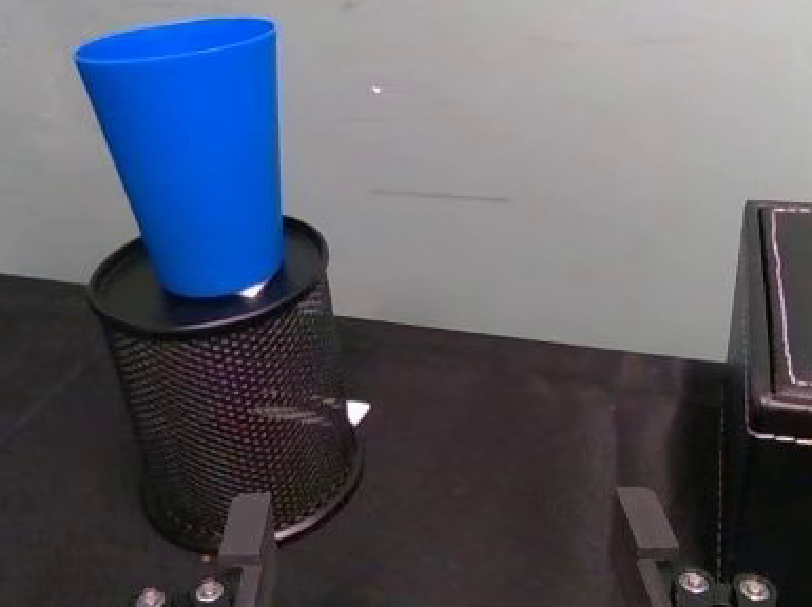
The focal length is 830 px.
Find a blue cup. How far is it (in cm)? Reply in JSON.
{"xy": [180, 91], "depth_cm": 23.7}
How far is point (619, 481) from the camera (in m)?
0.314
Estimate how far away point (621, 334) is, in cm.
69.8
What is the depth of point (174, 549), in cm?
30.6
